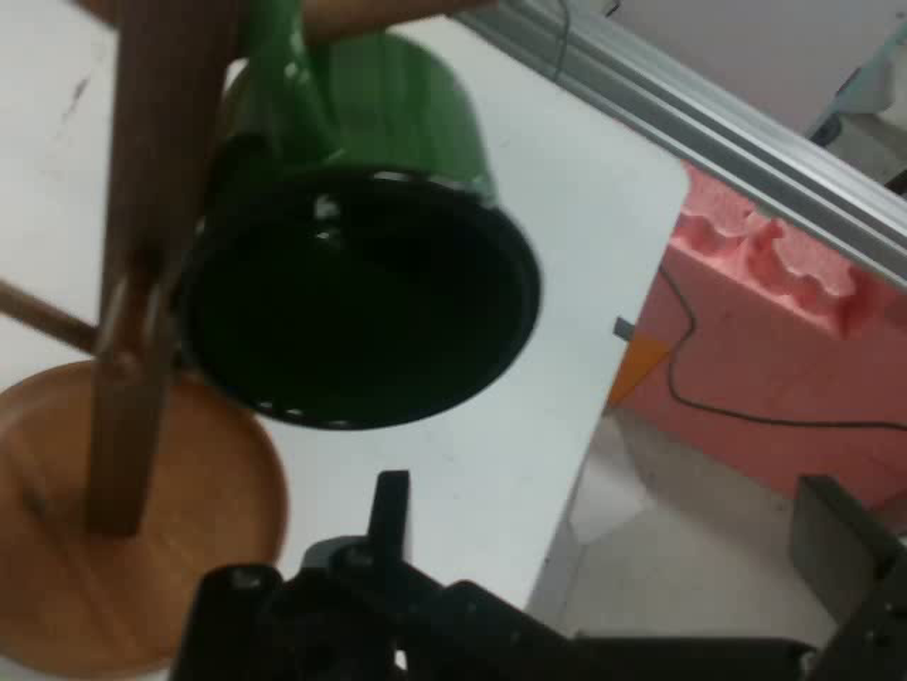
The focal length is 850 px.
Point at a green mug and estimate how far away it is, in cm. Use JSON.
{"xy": [360, 290], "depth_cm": 27.5}
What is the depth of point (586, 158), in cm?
67.0
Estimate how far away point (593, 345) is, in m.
0.56
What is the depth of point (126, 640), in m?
0.36
